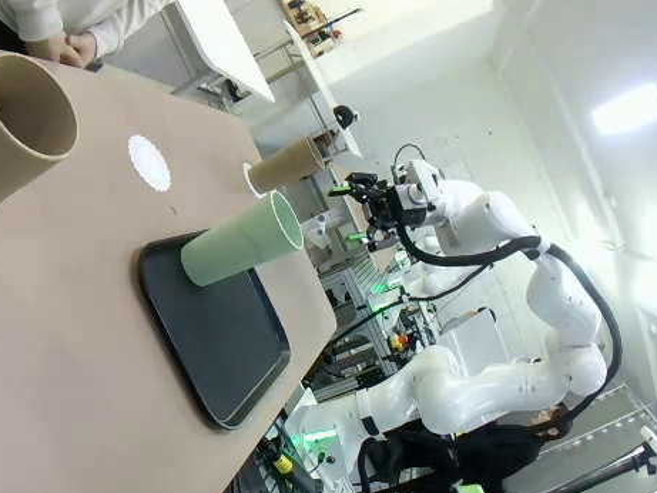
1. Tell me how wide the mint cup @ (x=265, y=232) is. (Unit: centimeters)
7.0 centimeters
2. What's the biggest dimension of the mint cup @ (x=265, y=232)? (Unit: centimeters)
17.0 centimeters
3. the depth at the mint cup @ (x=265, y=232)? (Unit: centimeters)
64.5 centimeters
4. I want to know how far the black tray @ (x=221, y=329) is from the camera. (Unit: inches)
29.1 inches
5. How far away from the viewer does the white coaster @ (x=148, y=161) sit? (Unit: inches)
28.6 inches
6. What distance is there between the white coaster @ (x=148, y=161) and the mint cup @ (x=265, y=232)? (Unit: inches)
9.3 inches
